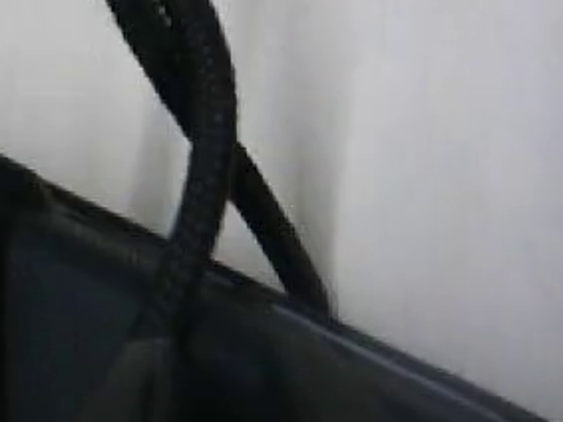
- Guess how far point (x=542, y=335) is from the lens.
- The camera is 17.1 cm from point (x=542, y=335).
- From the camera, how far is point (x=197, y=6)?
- 12.1 cm, roughly.
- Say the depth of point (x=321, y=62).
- Roughly 19.0 cm.
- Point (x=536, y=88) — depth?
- The depth is 17.8 cm.
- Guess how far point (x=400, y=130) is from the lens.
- The camera is 18.3 cm from point (x=400, y=130).
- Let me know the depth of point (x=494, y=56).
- Point (x=494, y=56) sits about 18.1 cm away.
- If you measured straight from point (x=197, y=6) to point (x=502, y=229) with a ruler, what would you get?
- roughly 7.9 cm
